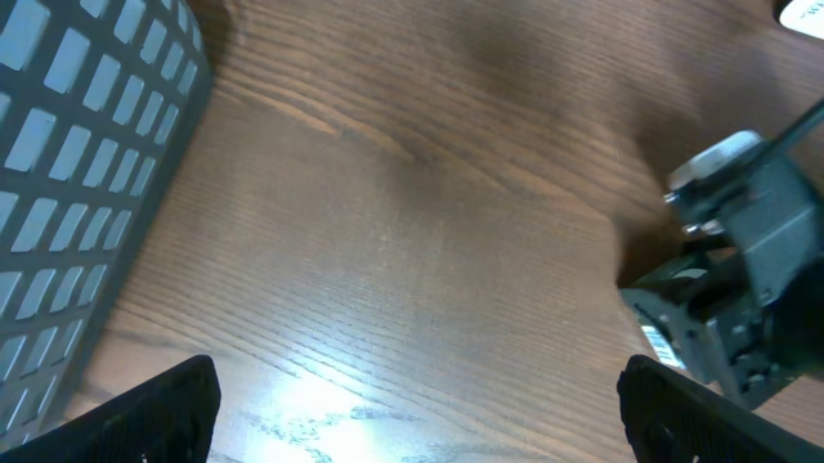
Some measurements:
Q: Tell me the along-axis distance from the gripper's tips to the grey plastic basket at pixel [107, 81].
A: 140 millimeters.
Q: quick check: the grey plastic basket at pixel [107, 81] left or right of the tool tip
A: Left.
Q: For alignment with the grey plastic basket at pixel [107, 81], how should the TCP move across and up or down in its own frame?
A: 148 millimeters left; 50 millimeters up.
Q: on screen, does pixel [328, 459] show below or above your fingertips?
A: Below.
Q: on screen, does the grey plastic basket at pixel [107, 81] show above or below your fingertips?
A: Above.
